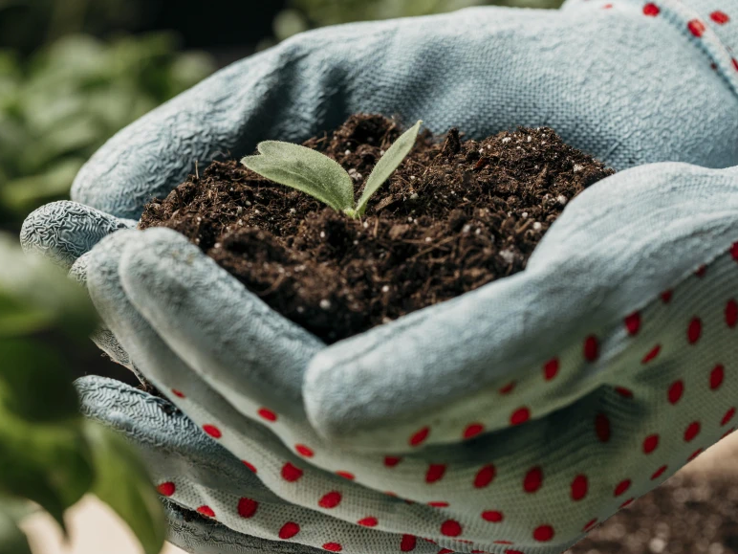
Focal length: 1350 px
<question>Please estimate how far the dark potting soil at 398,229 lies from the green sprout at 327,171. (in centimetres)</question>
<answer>roughly 2.8 centimetres</answer>
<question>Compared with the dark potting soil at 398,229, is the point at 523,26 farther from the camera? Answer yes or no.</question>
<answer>yes</answer>
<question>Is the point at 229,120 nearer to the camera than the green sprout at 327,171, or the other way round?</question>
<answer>The green sprout at 327,171 is closer.</answer>
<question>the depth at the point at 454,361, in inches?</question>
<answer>10.5 inches, roughly.</answer>
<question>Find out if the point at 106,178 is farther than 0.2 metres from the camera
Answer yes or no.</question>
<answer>yes</answer>
